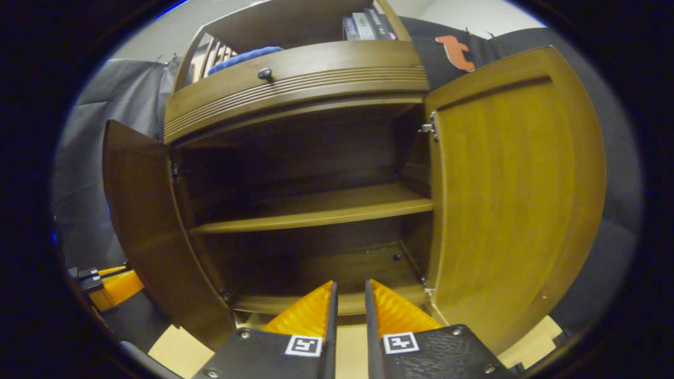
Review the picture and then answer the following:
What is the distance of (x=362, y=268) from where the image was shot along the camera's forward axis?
1.808ft

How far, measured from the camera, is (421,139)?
342 millimetres

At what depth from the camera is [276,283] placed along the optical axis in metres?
0.496

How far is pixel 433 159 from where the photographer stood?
29.9 cm

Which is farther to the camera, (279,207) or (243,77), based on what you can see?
(279,207)

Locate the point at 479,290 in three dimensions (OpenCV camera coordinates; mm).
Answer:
(188, 150, 178)

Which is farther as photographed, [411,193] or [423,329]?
[411,193]

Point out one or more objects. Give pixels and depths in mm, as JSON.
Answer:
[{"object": "bare shelf", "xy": [316, 209], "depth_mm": 379}, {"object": "dark knob", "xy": [265, 73], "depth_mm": 260}]

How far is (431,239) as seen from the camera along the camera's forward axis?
0.341m

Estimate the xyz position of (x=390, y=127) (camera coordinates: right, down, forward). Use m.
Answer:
(0.168, -0.224, 0.580)

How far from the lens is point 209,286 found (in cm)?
33.7

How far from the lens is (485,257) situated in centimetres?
17.7

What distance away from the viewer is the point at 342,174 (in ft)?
2.010

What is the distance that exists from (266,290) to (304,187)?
0.372 meters

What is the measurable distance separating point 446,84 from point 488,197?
17.8 cm

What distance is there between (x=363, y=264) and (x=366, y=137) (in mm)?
454

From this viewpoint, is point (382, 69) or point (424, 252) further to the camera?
point (424, 252)
